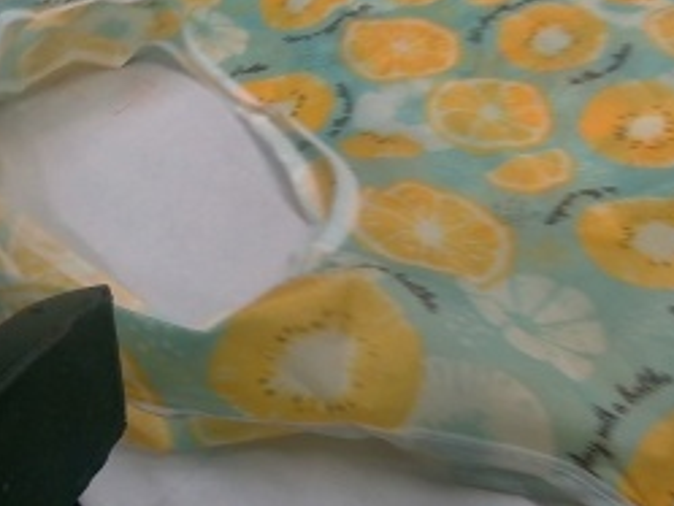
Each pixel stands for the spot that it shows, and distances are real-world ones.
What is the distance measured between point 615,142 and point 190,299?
0.163 metres

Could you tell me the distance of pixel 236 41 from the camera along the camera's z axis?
27.9cm

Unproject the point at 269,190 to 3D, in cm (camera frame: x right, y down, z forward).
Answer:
(-2.5, -2.3, 21.7)

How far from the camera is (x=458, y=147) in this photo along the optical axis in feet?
0.721

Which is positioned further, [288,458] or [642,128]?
[642,128]

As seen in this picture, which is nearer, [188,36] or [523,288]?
[523,288]

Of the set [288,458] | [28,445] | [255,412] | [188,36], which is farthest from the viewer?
[188,36]

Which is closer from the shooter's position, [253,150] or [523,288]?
[523,288]

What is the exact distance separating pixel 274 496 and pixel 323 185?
0.338ft

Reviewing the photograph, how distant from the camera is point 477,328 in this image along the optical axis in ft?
0.457

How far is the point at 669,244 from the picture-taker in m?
0.175

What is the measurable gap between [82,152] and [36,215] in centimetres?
3.4

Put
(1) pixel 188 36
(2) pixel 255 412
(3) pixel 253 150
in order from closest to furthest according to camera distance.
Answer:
1. (2) pixel 255 412
2. (3) pixel 253 150
3. (1) pixel 188 36

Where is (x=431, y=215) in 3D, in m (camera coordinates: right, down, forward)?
(0.032, -0.013, 0.195)

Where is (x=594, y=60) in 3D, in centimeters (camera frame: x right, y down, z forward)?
(10.8, -8.0, 24.4)

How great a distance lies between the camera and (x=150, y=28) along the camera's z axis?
267mm

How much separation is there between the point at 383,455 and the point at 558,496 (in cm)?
4.5

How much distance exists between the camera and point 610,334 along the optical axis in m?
0.154

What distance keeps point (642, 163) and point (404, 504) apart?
0.477ft

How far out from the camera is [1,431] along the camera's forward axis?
2.43 inches

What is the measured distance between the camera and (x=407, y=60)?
0.837 feet

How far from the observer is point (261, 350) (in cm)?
12.2
